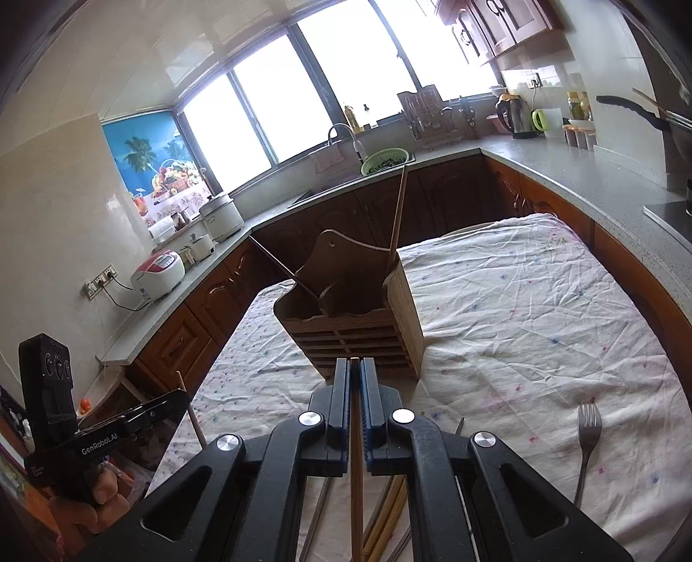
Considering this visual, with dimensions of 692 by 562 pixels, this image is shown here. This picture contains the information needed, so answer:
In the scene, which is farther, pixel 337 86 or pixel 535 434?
pixel 337 86

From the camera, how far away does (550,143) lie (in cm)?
75.7

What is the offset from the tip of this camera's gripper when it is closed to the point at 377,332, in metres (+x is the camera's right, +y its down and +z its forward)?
(0.026, 0.000, 0.147)

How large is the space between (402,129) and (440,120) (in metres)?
0.30

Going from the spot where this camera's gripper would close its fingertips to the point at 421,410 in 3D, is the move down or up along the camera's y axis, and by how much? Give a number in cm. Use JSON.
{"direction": "down", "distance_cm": 9.1}

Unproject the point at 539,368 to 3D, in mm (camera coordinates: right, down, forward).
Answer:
(212, 80, 238)

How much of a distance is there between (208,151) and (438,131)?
2.05 meters

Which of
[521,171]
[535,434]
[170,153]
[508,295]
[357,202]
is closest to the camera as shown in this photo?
[535,434]

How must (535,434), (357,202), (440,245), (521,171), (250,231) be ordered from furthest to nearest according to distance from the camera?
(250,231), (357,202), (521,171), (440,245), (535,434)

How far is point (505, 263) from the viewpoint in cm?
40.7

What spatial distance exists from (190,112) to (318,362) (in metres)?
2.78

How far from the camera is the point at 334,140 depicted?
1.71 metres

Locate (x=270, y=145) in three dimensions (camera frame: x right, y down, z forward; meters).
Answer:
(-0.696, -1.293, 1.936)

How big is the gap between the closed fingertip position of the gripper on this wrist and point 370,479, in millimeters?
179

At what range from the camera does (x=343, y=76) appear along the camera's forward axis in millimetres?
1506

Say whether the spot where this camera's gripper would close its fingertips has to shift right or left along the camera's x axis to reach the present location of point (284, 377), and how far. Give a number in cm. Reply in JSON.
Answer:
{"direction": "left", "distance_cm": 11.0}

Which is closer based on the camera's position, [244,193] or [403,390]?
[403,390]

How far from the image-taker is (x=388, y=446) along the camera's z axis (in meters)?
0.07

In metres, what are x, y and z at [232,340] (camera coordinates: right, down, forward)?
(-0.282, 0.103, 0.583)

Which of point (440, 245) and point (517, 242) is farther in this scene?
point (440, 245)

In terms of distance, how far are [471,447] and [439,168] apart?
4.465 ft

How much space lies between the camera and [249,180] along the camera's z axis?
2120 millimetres

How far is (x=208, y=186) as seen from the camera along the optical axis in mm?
2129

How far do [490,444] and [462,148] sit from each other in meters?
1.45

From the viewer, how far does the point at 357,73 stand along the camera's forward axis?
58.04 inches

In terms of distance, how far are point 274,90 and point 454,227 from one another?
1801mm

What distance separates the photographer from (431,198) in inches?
50.29
